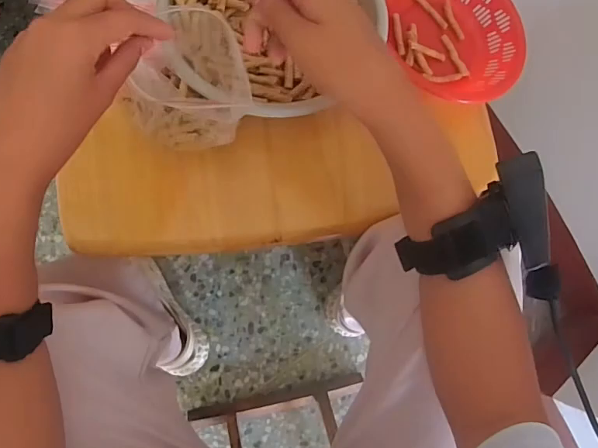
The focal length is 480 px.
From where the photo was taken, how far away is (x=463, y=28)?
451mm

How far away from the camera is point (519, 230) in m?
0.276

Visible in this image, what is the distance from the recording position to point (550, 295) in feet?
0.939

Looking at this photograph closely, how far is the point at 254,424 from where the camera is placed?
32.55 inches

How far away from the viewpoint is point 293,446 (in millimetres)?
834

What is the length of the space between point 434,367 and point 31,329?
25.8 cm

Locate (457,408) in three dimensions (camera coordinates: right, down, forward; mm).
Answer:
(111, 123, 295)

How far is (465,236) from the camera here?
270 mm

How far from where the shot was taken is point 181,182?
1.359 feet

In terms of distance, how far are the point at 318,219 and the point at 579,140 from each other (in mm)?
610

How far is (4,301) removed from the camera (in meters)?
0.217

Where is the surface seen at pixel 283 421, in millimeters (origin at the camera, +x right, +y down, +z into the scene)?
(-20, 368, 838)

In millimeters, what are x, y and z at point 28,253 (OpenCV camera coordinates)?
(-151, 17, 238)

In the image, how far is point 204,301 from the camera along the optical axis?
83.4cm
